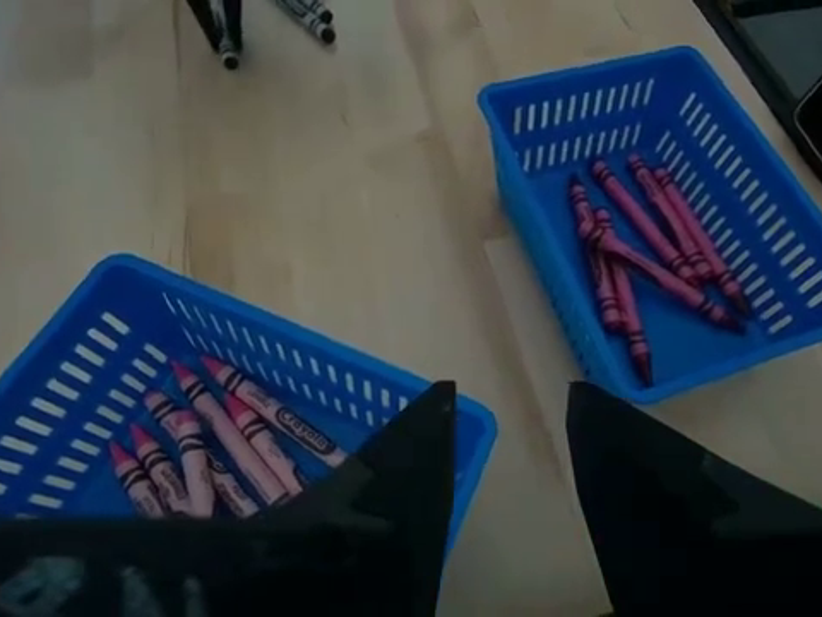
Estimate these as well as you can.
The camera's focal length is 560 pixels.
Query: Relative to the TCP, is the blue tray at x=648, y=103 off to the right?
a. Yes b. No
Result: a
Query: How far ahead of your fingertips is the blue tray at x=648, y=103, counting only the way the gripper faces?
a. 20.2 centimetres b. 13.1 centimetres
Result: a
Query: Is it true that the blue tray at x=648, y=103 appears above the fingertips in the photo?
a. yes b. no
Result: a
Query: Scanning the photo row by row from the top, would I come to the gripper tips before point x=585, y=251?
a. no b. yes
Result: a
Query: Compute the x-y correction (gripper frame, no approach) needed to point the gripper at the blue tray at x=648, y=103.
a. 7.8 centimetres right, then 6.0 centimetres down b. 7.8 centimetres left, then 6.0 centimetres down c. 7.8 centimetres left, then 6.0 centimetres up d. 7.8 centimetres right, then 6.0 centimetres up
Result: d
